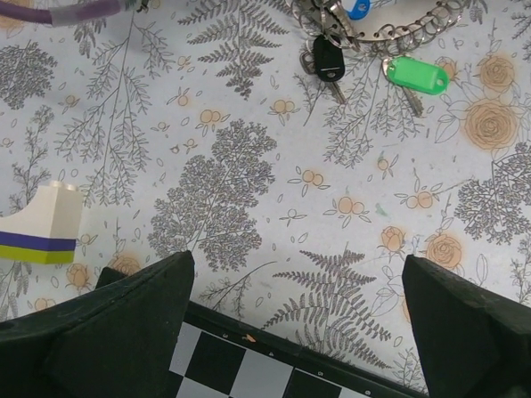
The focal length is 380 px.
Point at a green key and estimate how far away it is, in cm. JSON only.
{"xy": [418, 75], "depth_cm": 29.5}
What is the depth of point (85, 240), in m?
0.308
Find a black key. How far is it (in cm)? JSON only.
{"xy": [330, 60], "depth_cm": 29.3}
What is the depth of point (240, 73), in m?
0.310
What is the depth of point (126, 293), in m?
0.101
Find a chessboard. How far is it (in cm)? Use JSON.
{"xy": [279, 387], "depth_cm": 27.0}
